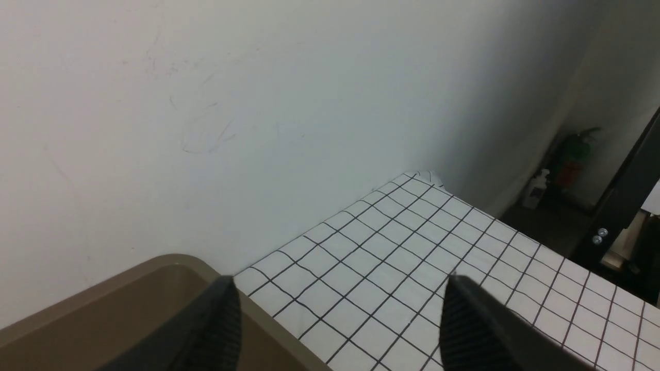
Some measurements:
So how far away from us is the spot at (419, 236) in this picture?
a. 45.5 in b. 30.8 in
b
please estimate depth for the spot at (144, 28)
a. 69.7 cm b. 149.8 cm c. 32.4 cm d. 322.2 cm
c
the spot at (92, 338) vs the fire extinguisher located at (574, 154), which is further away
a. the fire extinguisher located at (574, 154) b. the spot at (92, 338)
a
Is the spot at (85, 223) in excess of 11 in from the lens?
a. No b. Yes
b
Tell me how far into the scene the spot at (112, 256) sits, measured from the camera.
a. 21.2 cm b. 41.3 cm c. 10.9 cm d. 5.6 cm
b
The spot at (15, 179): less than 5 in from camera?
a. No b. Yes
a
